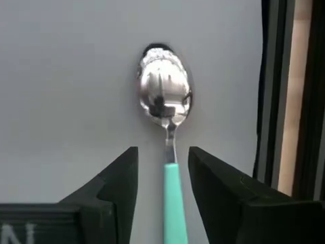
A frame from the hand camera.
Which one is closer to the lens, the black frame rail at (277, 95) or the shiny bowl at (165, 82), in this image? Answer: shiny bowl
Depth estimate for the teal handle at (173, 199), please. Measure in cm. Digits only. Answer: 17.0
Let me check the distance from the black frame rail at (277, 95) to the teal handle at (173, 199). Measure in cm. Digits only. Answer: 11.7
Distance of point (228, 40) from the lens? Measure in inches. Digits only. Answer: 6.6
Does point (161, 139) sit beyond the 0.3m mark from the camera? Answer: No
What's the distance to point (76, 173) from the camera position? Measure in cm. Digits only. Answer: 15.9
